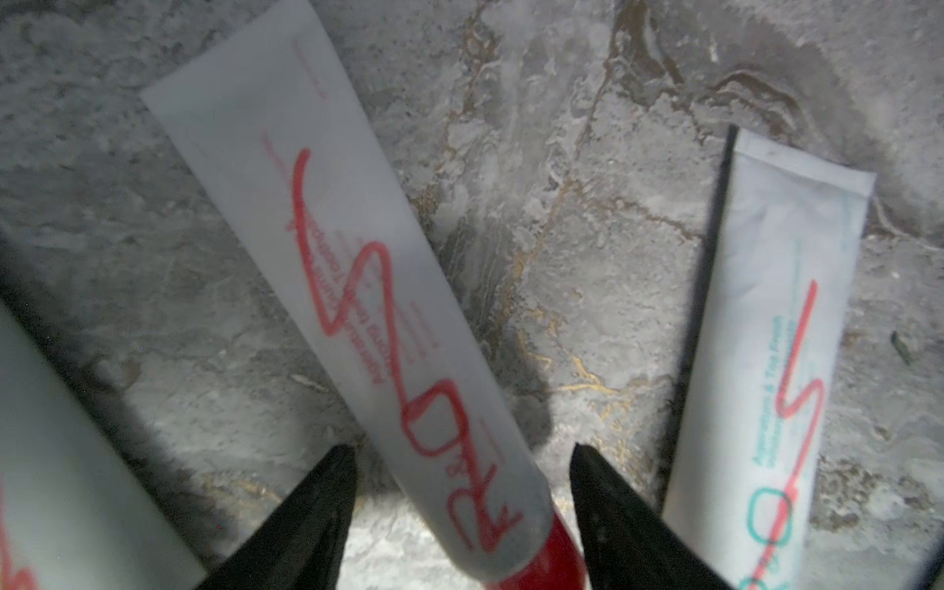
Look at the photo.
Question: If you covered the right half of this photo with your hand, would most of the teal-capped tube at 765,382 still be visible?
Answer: no

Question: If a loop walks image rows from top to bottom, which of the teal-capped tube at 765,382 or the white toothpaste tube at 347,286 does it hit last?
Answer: the teal-capped tube

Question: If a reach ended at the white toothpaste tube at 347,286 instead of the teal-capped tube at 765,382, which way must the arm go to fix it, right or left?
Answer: right

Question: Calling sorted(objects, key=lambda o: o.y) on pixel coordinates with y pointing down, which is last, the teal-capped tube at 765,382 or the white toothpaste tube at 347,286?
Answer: the teal-capped tube

